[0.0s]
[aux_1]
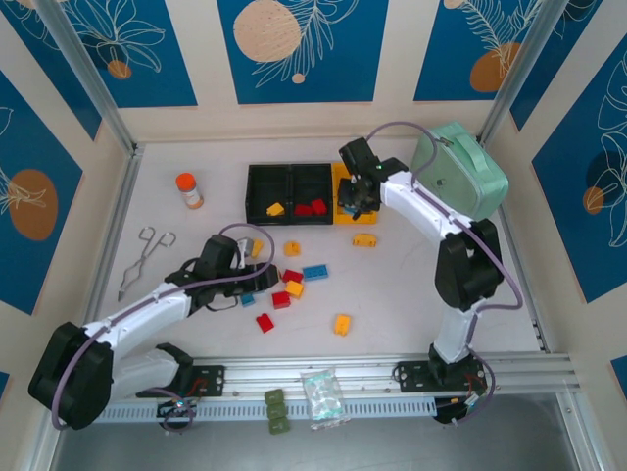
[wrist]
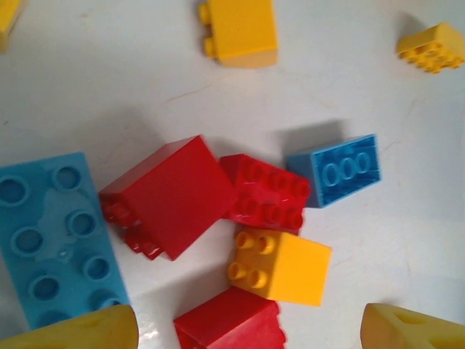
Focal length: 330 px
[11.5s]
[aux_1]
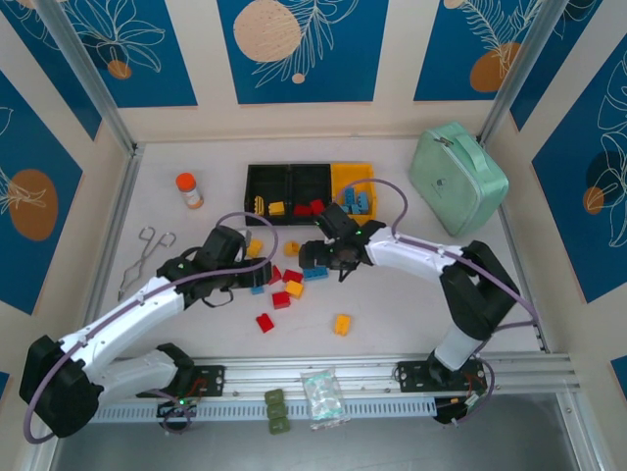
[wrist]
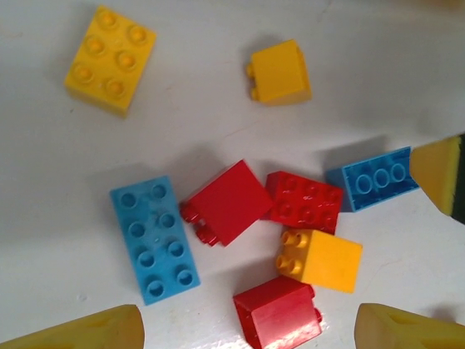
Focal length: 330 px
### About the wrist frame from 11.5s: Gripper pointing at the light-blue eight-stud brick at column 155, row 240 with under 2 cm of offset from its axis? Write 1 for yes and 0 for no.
0

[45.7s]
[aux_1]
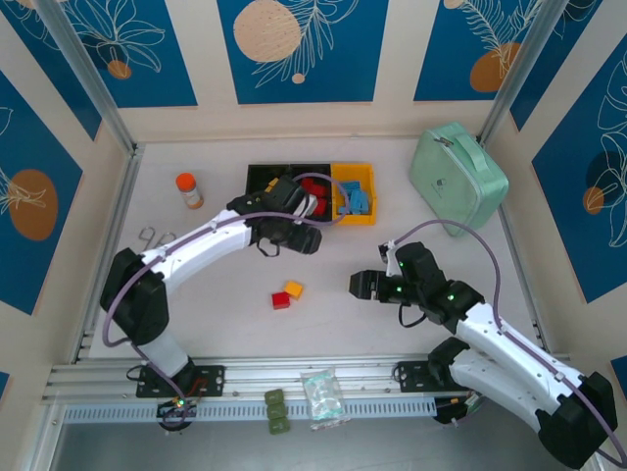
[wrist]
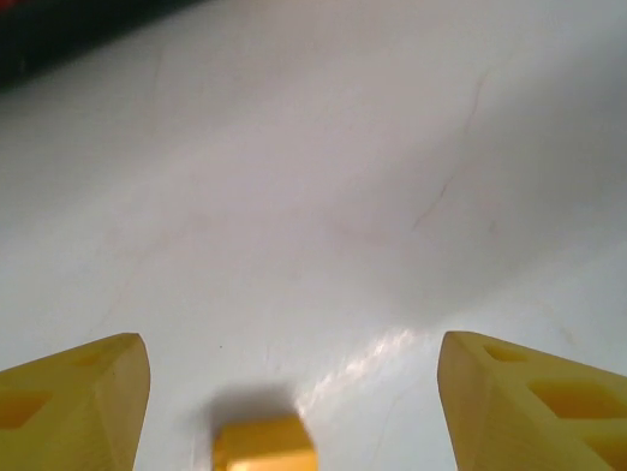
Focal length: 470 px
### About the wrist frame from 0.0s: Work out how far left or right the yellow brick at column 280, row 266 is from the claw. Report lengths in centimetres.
right: 1.5 cm

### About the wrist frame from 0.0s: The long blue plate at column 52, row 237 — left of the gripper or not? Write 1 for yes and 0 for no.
1

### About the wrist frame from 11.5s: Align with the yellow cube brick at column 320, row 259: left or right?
right

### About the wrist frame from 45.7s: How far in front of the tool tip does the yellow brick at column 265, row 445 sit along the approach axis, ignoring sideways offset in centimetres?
6.3 cm

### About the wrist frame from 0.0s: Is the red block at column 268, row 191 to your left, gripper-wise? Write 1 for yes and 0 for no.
0

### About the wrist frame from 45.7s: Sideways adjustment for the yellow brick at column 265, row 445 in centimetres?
left: 1.1 cm

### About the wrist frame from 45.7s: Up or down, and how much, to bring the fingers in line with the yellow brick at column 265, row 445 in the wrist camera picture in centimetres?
down: 11.6 cm

